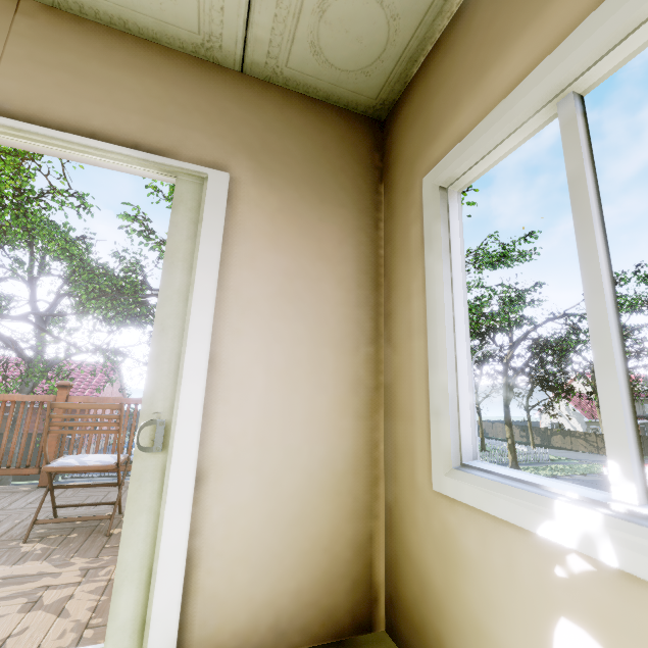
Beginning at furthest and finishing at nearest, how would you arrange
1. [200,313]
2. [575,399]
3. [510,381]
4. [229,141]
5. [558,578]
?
[575,399] > [510,381] > [229,141] > [200,313] > [558,578]

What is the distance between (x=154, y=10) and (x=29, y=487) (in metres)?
4.39

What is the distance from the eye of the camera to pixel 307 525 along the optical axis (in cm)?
149

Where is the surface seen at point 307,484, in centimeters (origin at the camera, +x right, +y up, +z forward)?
(-8, -75, 152)

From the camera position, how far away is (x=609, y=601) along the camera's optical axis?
73cm

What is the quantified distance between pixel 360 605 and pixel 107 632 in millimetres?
1017

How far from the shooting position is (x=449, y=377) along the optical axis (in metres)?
1.30

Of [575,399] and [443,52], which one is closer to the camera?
[443,52]

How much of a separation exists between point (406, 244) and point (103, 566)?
258 centimetres

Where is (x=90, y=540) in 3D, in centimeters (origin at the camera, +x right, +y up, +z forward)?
(-164, -152, 230)

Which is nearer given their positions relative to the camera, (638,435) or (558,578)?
(638,435)

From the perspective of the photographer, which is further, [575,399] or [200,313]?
[575,399]

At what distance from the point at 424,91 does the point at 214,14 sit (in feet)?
3.55

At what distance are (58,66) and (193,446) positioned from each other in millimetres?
1833

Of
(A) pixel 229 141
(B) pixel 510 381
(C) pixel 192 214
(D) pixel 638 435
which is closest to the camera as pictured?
(D) pixel 638 435

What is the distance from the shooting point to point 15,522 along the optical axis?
255 centimetres

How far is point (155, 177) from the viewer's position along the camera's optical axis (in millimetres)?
1661

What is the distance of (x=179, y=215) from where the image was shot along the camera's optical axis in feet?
5.10

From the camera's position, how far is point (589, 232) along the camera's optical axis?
0.89 metres

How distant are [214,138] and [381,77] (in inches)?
39.0

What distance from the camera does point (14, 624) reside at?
1.47 metres

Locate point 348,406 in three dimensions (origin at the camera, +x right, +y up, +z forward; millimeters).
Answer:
(124, -421, 1665)

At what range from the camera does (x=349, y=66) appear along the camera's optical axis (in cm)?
178
